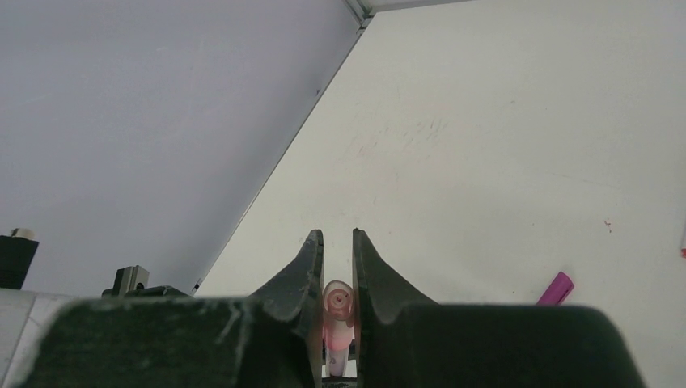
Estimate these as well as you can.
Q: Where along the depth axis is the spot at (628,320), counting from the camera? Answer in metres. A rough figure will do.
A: about 0.26 metres
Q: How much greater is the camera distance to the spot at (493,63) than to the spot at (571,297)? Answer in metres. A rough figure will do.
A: about 0.16 metres
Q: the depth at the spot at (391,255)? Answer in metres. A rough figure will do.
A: about 0.41 metres
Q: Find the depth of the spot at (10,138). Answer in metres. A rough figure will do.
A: about 0.46 metres
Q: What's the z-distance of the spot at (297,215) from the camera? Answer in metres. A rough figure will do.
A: about 0.53 metres
